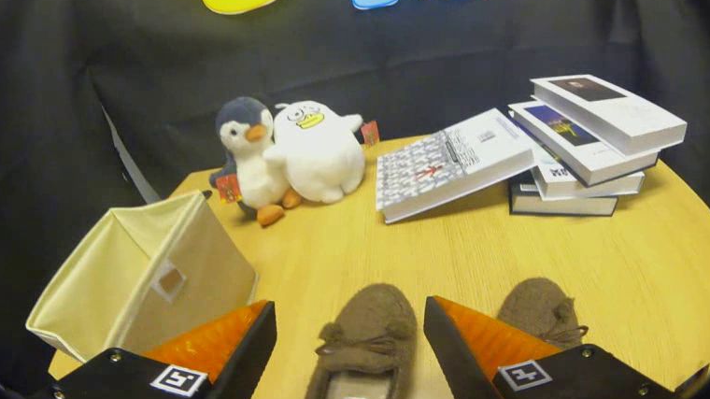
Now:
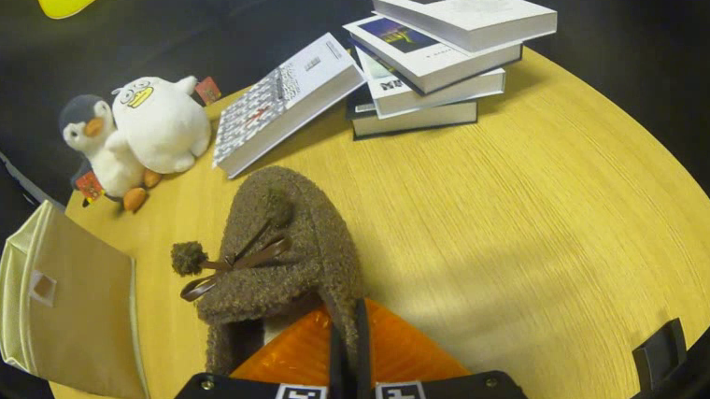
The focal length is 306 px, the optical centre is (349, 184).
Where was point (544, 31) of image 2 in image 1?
[675, 140]
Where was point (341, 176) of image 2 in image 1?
[500, 244]
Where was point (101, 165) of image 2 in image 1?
[248, 172]
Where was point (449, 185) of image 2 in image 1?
[588, 266]
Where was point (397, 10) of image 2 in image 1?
[561, 101]
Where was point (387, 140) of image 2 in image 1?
[539, 219]
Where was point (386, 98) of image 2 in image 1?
[553, 184]
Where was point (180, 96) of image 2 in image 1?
[348, 131]
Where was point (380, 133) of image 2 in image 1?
[535, 212]
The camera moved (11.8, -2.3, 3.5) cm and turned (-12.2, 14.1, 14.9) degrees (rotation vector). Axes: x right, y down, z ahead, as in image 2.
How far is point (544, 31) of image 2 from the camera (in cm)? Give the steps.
In image 1: (675, 140)
Lens distortion: too large to triangulate
Depth ≈ 26.2 cm
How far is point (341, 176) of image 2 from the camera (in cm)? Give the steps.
In image 1: (500, 244)
Lens distortion: too large to triangulate
Depth ≈ 36.5 cm
